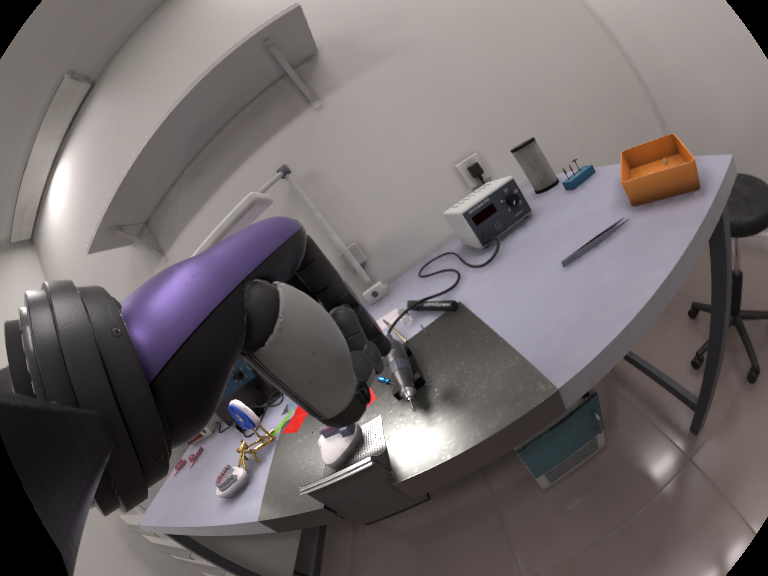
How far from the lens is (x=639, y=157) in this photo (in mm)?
288

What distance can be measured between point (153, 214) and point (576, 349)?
1193 mm

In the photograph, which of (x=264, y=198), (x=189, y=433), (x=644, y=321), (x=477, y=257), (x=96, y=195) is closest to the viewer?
(x=189, y=433)

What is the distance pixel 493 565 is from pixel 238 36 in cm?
196.8

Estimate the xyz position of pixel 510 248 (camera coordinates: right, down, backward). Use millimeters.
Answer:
(224, -70, -437)

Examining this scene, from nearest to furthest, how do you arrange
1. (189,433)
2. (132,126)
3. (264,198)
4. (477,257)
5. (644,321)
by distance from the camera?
1. (189,433)
2. (644,321)
3. (264,198)
4. (477,257)
5. (132,126)

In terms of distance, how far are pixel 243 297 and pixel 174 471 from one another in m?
0.945

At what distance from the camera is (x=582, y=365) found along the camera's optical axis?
6.39 inches

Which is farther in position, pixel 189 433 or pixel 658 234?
pixel 658 234

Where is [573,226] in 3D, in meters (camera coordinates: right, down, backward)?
(0.293, -0.095, -0.337)

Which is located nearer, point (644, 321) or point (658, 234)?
point (644, 321)

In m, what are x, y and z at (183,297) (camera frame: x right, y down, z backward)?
(-0.074, 0.004, -0.081)

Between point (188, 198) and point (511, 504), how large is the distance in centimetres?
152.0

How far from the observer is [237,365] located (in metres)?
0.536

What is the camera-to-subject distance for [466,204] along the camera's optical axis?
508mm

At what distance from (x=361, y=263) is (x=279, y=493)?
614 mm

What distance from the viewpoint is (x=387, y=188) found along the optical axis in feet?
2.394

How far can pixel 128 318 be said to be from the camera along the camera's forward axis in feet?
0.204

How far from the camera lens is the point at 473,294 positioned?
1.288ft

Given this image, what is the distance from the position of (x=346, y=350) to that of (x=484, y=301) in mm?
259

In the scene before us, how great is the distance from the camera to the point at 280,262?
15.1 cm

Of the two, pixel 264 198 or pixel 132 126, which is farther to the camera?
pixel 132 126

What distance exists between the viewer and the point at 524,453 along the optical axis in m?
0.524
